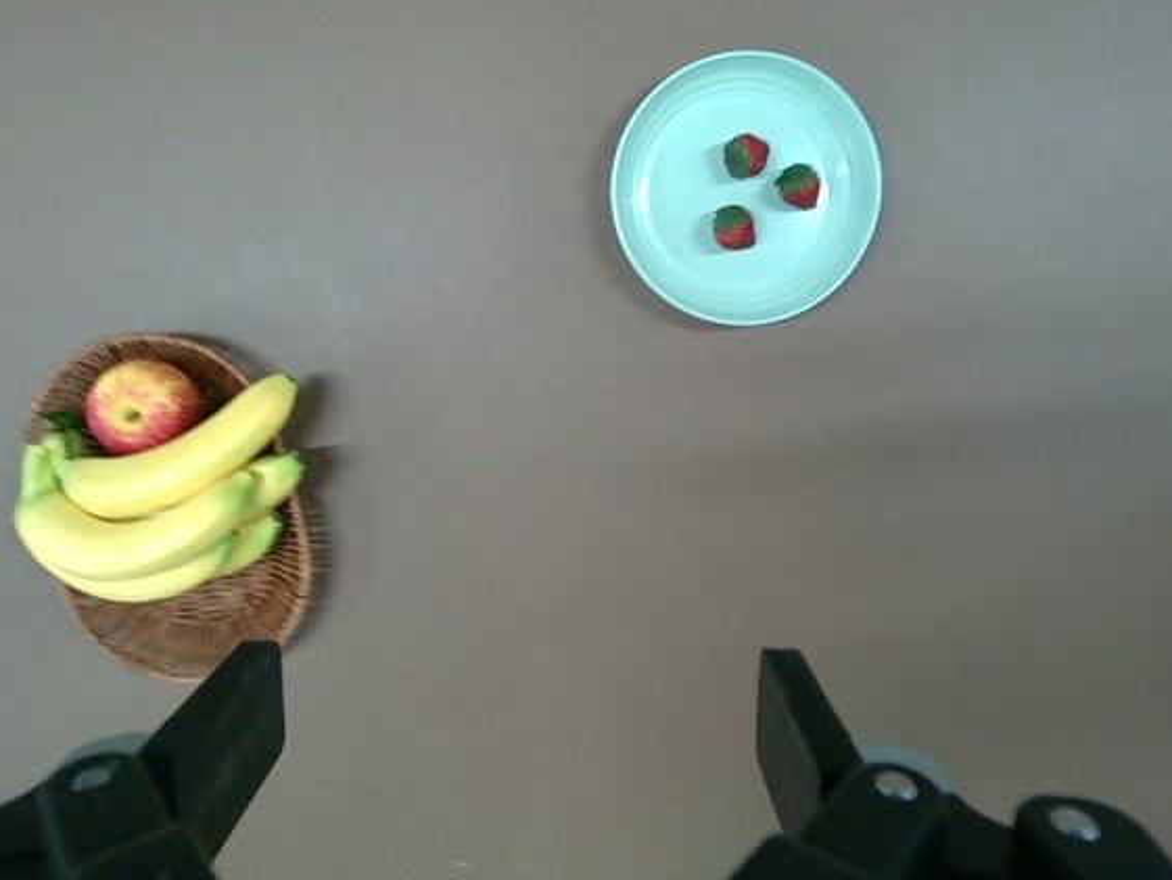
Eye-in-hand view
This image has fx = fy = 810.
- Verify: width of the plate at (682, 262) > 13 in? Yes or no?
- no
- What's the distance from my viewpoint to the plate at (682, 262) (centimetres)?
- approximately 61.8 cm
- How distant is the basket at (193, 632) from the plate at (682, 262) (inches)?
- approximately 19.3 in
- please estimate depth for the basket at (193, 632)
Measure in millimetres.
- approximately 652 mm
